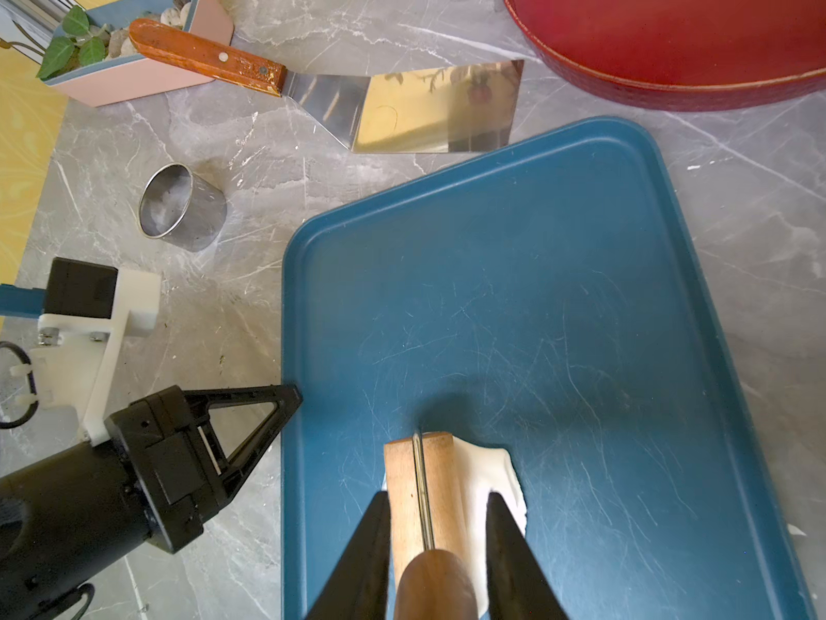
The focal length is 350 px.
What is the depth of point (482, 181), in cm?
23.3
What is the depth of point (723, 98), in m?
0.184
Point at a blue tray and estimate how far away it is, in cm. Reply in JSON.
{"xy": [498, 308], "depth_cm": 21.1}
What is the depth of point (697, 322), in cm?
17.9
